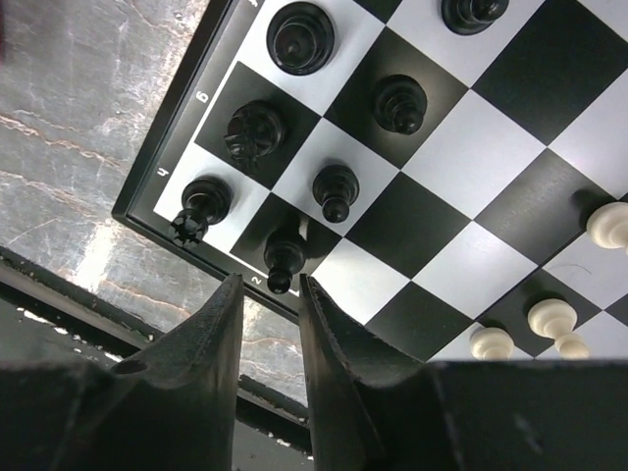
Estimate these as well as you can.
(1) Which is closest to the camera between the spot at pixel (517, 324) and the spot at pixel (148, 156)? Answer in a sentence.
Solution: Looking at the spot at pixel (517, 324) and the spot at pixel (148, 156), what sits nearer the lens is the spot at pixel (148, 156).
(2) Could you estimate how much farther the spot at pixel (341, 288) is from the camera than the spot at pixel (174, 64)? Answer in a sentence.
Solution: Compared with the spot at pixel (174, 64), the spot at pixel (341, 288) is farther from the lens by 2.3 cm.
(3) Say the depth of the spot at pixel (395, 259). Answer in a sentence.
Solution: From where the picture was taken, the spot at pixel (395, 259) is about 16.0 cm away.
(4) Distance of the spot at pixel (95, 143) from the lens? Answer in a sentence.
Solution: In this image, the depth of the spot at pixel (95, 143) is roughly 16.1 cm.
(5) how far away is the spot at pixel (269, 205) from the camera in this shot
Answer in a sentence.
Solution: From the look of it, the spot at pixel (269, 205) is 15.2 cm from the camera.
